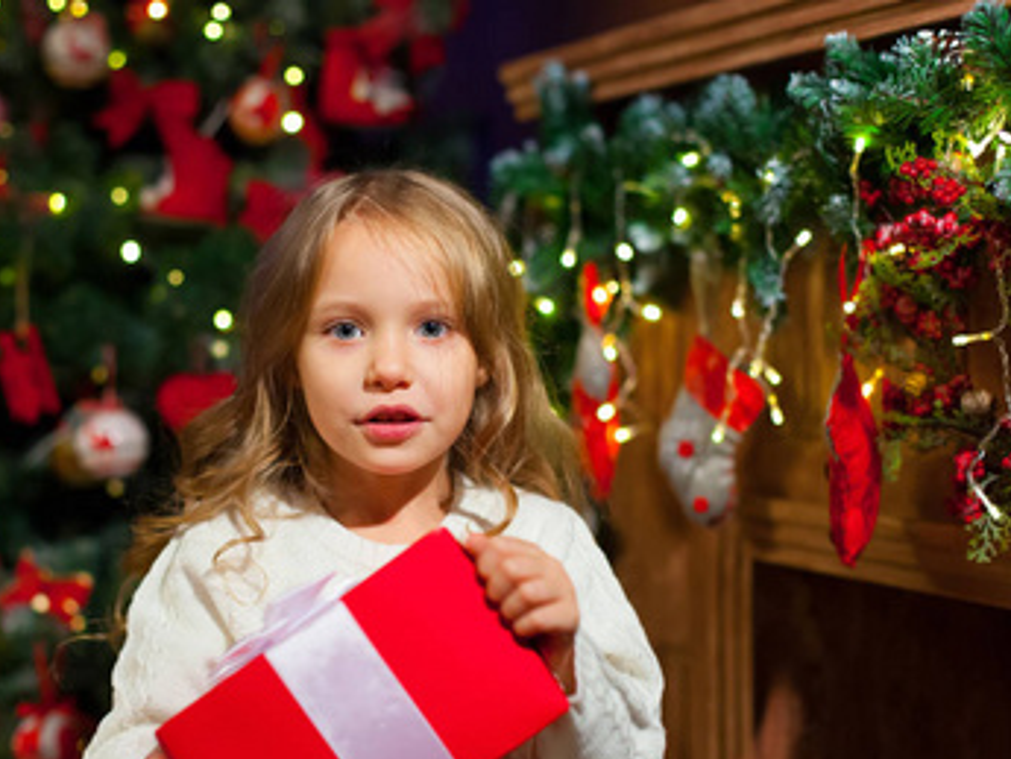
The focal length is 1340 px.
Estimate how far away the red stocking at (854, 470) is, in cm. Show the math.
Opposite edges: (845, 350), (851, 566)
Real span ~ 23.1 cm
Apparent span = sqrt((851 - 845)**2 + (566 - 350)**2) = 216 px
Depth = focal length * real span / apparent span = 1340 * 23.1 / 216 = 143.3 cm
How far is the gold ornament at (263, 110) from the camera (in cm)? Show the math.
Opposite edges: (257, 75), (257, 145)
Real span ~ 11.8 cm
Apparent span = 145 - 75 = 70 px
Depth = focal length * real span / apparent span = 1340 * 11.8 / 70 = 225.9 cm
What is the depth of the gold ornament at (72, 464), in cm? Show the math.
Opposite edges: (59, 439), (87, 486)
Real span ~ 8.9 cm
Apparent span = sqrt((87 - 59)**2 + (486 - 439)**2) = 55 px
Depth = focal length * real span / apparent span = 1340 * 8.9 / 55 = 216.8 cm
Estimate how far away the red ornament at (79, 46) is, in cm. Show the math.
Opposite edges: (72, 15), (72, 88)
Real span ~ 11.7 cm
Apparent span = 88 - 15 = 73 px
Depth = focal length * real span / apparent span = 1340 * 11.7 / 73 = 214.8 cm
